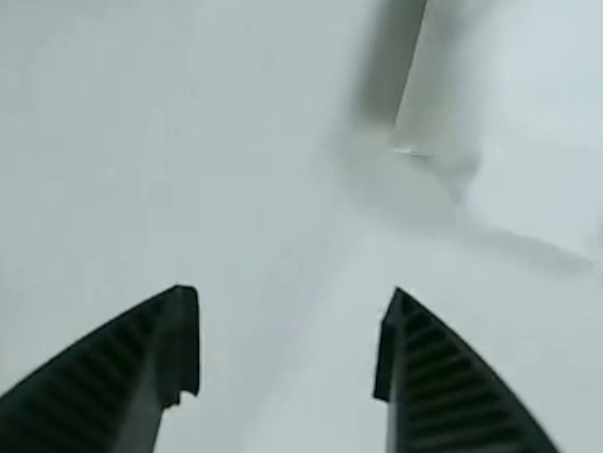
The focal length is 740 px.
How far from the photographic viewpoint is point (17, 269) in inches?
9.23

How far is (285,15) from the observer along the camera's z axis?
0.23m

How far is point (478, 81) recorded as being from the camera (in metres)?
0.21

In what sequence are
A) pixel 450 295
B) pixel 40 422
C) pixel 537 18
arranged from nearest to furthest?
pixel 40 422 < pixel 537 18 < pixel 450 295

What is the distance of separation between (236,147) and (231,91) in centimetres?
1.8

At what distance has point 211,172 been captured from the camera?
0.24 metres

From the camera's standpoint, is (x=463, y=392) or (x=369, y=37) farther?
(x=369, y=37)

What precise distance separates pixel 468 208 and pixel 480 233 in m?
0.03

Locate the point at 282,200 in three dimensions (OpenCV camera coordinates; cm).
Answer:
(-0.6, -0.9, 24.5)

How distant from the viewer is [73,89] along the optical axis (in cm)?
22.5

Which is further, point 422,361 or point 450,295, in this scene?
point 450,295

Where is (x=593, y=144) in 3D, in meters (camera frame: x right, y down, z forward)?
(0.087, -0.025, 0.230)

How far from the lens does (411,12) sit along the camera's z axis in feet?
0.78

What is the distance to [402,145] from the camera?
0.23m

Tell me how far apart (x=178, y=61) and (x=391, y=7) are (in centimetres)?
6.9

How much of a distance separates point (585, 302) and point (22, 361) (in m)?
0.20

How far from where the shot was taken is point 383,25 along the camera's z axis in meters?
0.24
